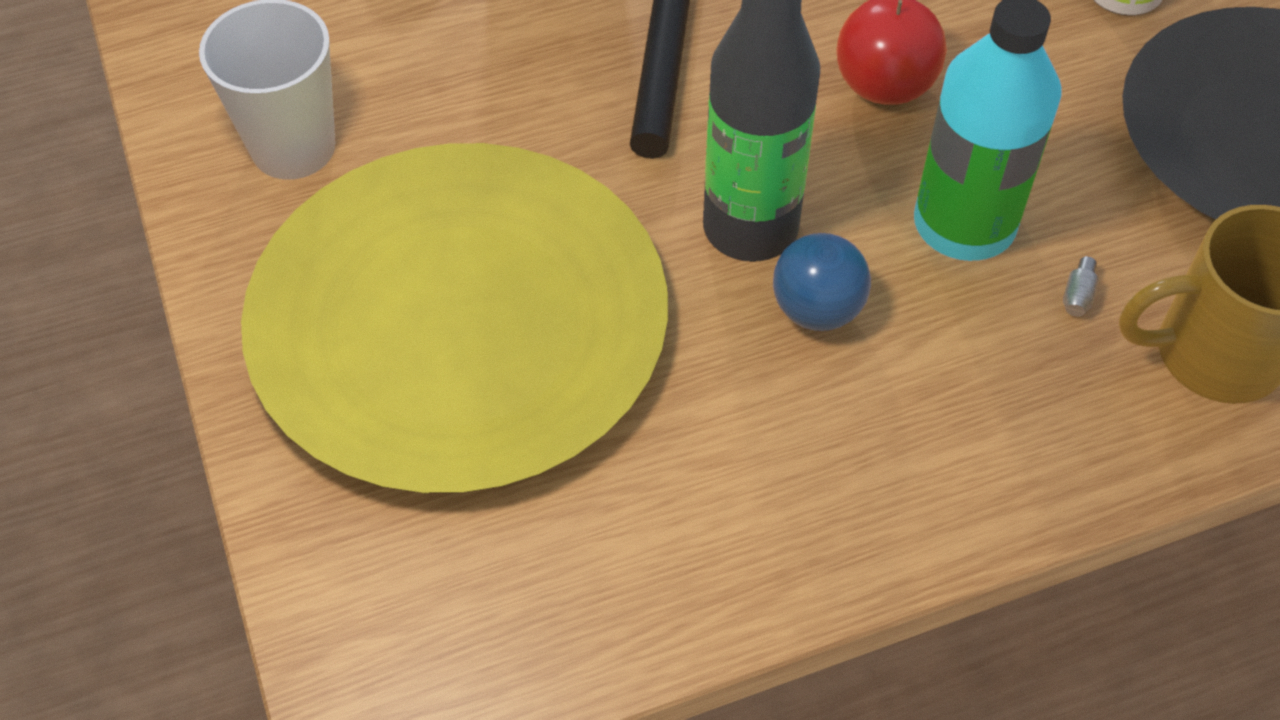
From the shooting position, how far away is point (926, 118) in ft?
3.322

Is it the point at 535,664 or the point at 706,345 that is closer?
the point at 535,664

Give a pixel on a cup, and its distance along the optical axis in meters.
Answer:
(271,58), 0.973 meters

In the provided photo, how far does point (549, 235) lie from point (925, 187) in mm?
229

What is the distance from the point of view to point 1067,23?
105.9cm

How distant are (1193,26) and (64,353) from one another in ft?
4.128

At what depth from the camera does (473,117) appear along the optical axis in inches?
39.91

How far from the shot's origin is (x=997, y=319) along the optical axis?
3.038 feet

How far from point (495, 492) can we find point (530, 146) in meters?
0.251

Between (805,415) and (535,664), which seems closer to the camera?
(535,664)

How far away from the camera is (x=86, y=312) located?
177.7 cm

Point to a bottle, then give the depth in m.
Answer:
(989, 136), 0.857 m

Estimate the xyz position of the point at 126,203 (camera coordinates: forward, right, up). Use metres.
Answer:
(1.864, -0.614, 0.187)

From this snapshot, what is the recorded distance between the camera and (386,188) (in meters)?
0.961

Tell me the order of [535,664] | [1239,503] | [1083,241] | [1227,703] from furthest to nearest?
1. [1227,703]
2. [1083,241]
3. [1239,503]
4. [535,664]

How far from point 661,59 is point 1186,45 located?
346 millimetres

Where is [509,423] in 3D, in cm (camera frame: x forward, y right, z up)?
(88.0, -7.4, -3.6)

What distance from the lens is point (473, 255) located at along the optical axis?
94.7cm

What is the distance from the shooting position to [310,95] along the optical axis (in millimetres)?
925
